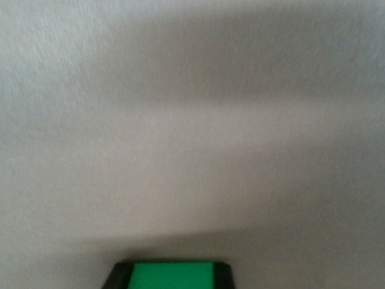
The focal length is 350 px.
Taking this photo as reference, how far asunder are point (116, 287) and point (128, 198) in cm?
3.5

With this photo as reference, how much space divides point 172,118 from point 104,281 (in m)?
0.08

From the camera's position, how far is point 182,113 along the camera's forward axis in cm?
13.5

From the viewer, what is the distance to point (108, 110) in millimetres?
136

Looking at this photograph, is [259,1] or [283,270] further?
[283,270]

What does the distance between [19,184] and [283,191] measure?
10.8 cm

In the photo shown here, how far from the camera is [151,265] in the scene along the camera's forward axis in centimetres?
14.7

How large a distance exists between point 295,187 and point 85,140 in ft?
0.28

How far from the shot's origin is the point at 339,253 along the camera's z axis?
14.4 centimetres

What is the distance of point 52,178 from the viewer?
14.3cm

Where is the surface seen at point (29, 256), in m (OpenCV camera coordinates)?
(-0.072, 0.050, 0.152)

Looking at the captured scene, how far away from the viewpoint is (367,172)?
0.14 meters

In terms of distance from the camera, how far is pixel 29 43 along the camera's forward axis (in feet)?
0.43

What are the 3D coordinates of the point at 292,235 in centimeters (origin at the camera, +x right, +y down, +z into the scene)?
(4.1, 3.8, 14.3)

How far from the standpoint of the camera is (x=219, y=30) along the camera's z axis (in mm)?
128

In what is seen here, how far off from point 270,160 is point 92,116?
0.234ft

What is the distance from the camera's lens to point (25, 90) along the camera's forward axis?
136 mm

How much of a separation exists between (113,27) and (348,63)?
8.6 centimetres

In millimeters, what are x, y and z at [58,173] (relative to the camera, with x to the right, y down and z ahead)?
(-55, 12, 143)
